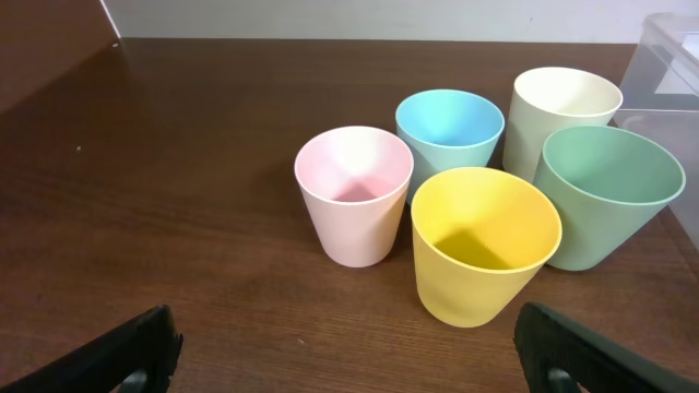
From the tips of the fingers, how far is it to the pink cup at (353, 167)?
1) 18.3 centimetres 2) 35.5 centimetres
1

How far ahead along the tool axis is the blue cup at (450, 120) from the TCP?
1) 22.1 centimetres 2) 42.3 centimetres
1

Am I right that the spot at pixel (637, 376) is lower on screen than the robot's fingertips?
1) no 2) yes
2

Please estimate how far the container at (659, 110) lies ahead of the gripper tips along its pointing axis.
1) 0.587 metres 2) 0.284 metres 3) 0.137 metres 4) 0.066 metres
2

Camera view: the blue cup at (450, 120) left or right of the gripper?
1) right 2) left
1

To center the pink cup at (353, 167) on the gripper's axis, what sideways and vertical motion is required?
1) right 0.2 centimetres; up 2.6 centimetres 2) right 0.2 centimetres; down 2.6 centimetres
2

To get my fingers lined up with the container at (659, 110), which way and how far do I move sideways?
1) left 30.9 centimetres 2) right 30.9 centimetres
2

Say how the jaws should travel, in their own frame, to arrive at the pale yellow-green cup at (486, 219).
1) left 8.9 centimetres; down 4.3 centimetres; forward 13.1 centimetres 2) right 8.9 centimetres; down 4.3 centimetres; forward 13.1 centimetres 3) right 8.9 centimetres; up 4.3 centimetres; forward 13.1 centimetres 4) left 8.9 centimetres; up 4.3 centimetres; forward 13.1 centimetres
2

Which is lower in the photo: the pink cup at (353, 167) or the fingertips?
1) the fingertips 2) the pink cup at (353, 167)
1

